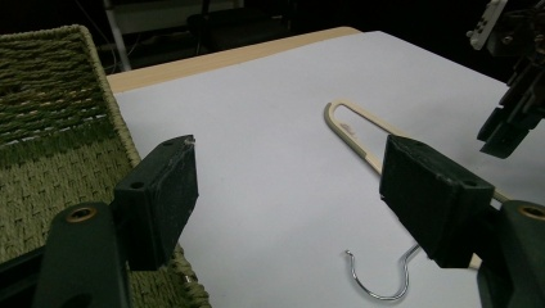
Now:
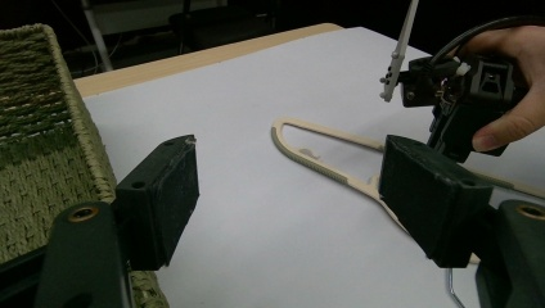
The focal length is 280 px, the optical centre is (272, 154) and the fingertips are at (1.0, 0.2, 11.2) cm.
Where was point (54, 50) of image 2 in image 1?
[91, 50]
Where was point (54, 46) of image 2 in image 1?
[91, 46]
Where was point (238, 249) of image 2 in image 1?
[256, 245]
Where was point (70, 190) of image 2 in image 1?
[98, 183]
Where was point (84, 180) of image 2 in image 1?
[111, 174]
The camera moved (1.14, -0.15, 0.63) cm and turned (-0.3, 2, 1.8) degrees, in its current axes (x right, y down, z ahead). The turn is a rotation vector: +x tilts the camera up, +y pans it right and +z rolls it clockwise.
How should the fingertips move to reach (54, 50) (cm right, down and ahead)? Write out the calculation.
Match in image 1: (91, 50)
Lens distortion: small
Without the rotation = (91, 50) rotated by (0.3, -2, -1.8) degrees = (73, 52)
Shift in x = 73 - 54 = 19 px
Pixels from centre = 73 - 272 = -199 px
Depth = (focal length × move right - pixels from centre × move ahead) / shift = (280 × 1.14 - (-199) × 0.63) / 19 = (319.2 - (-125.37)) / 19 = 444.57 / 19 = 23.4 cm
Right of the camera ≈ -18.4 cm
Down from the camera ≈ -8.8 cm
Offset = (right, down, depth) - fingertips = (-18.4, -8.8, 23.4) - (1.0, 0.2, 11.2) = (-19.4, -9.0, 12.2) cm
Would closing now pinch that exact spot? no
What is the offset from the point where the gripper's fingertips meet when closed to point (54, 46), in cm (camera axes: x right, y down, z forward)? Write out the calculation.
Match in image 1: (91, 46)
Lens distortion: small
Without the rotation = (91, 46) rotated by (0.3, -2, -1.8) degrees = (73, 48)
Shift in x = 73 - 54 = 19 px
Pixels from centre = 73 - 272 = -199 px
Depth = (focal length × move right - pixels from centre × move ahead) / shift = (280 × 1.14 - (-199) × 0.63) / 19 = (319.2 - (-125.37)) / 19 = 444.57 / 19 = 23.4 cm
Right of the camera ≈ -18.4 cm
Down from the camera ≈ -9.1 cm
Offset = (right, down, depth) - fingertips = (-18.4, -9.1, 23.4) - (1.0, 0.2, 11.2) = (-19.4, -9.3, 12.2) cm
Would closing now pinch that exact spot? no
